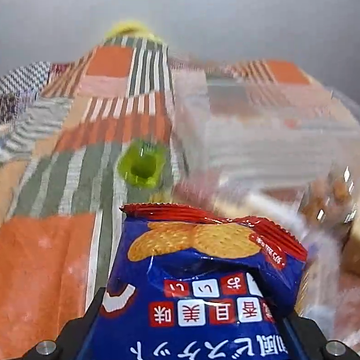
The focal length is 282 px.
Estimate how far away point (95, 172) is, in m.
0.313
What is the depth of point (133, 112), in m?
0.514
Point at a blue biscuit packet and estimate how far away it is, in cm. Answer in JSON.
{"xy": [197, 318], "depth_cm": 7.6}
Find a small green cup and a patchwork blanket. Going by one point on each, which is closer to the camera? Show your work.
Small green cup: at (143, 164), depth ≈ 28.7 cm
Patchwork blanket: at (23, 272), depth ≈ 21.1 cm
Depths: 21.1 < 28.7
Closer to the camera: patchwork blanket
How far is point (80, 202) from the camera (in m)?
0.278
